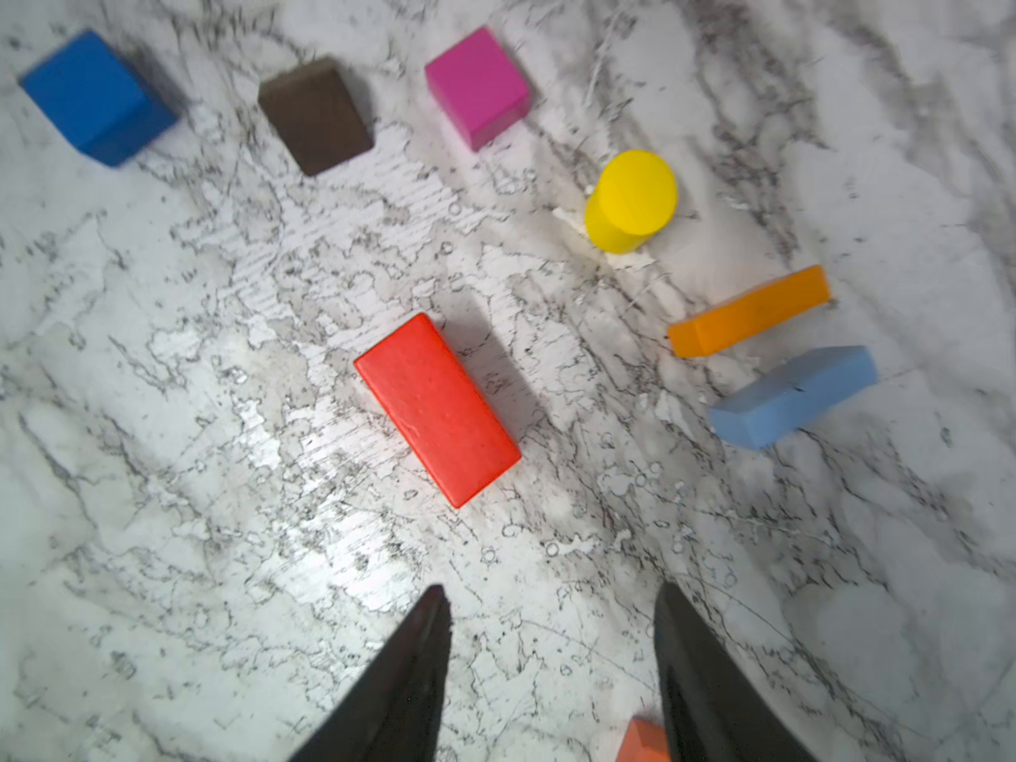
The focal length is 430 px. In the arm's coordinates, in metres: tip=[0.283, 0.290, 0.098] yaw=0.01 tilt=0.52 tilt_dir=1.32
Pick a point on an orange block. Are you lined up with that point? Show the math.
Orange block: pixel (715, 329)
Going straight down, the gripper lands at: (522, 502)
Gap right in the picture ≈ 0.071 m
Gap up in the picture ≈ 0.066 m
Picture right, in the arm's axes = (cos(yaw), sin(yaw)) = (cos(0.01), sin(0.01)) = (1.000, 0.010)
Picture up, in the arm's axes = (-sin(yaw), cos(yaw)) = (-0.010, 1.000)
Move = gap right × picture right + gap up × picture up = 0.071 × (1.000, 0.010) + 0.066 × (-0.010, 1.000) = (0.070, 0.067) m
New position = tip + move = (0.283, 0.290) + (0.070, 0.067) = (0.353, 0.357) m
Length of the move = √(0.070² + 0.067²) = 0.097 m
Lined up (within 0.02 m)? 0.097 ≥ 0.02, so no
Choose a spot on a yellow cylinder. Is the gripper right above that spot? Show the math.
Yellow cylinder: pixel (630, 204)
Going straight down, the gripper lands at: (522, 502)
Gap right in the picture ≈ 0.037 m
Gap up in the picture ≈ 0.109 m
Picture right, in the arm's axes = (cos(yaw), sin(yaw)) = (cos(0.01), sin(0.01)) = (1.000, 0.010)
Picture up, in the arm's axes = (-sin(yaw), cos(yaw)) = (-0.010, 1.000)
Move = gap right × picture right + gap up × picture up = 0.037 × (1.000, 0.010) + 0.109 × (-0.010, 1.000) = (0.036, 0.109) m
New position = tip + move = (0.283, 0.290) + (0.036, 0.109) = (0.319, 0.399) m
Length of the move = √(0.036² + 0.109²) = 0.115 m
Lined up (within 0.02 m)? 0.115 ≥ 0.02, so no
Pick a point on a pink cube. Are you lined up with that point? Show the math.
Pink cube: pixel (478, 86)
Going straight down, the gripper lands at: (522, 502)
Gap right in the picture ≈ -0.018 m
Gap up in the picture ≈ 0.155 m
Picture right, in the arm's axes = (cos(yaw), sin(yaw)) = (cos(0.01), sin(0.01)) = (1.000, 0.010)
Picture up, in the arm's axes = (-sin(yaw), cos(yaw)) = (-0.010, 1.000)
Move = gap right × picture right + gap up × picture up = -0.018 × (1.000, 0.010) + 0.155 × (-0.010, 1.000) = (-0.020, 0.155) m
New position = tip + move = (0.283, 0.290) + (-0.020, 0.155) = (0.263, 0.445) m
Length of the move = √((-0.020)² + 0.155²) = 0.156 m
Lined up (within 0.02 m)? 0.156 ≥ 0.02, so no
